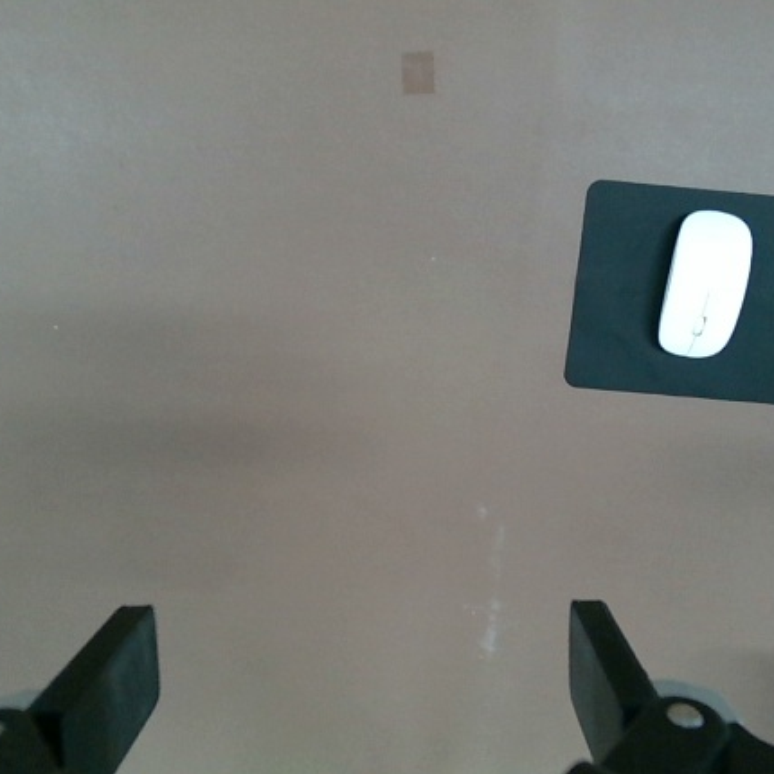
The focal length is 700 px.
From one end to the other, the mouse at x=706, y=285 is roughly 11.1 cm.
In reality, the mouse at x=706, y=285 is 5.9 cm wide.
